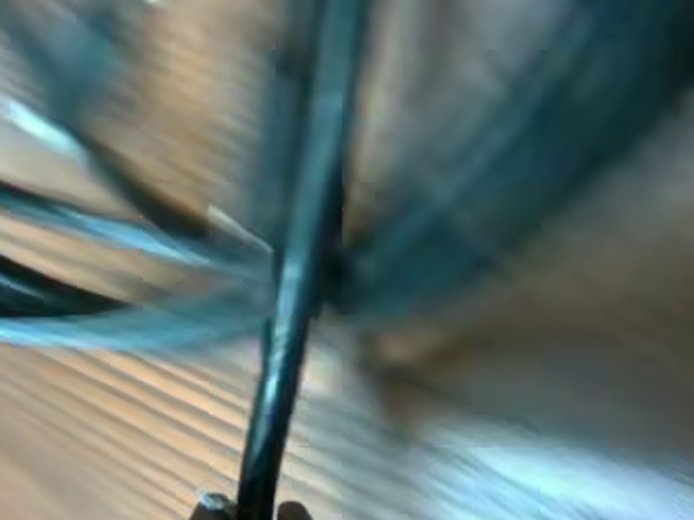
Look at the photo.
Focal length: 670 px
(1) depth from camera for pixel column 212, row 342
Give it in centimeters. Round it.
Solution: The depth is 12cm.
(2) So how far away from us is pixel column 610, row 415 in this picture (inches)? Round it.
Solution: 3in.
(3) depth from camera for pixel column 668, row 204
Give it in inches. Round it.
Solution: Pixel column 668, row 204 sits about 3in away.
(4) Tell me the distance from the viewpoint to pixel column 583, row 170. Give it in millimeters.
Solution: 78mm, roughly.
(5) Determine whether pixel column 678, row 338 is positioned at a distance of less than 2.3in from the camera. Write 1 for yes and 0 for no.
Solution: 0
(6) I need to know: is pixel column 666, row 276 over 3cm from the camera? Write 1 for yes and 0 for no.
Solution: 1
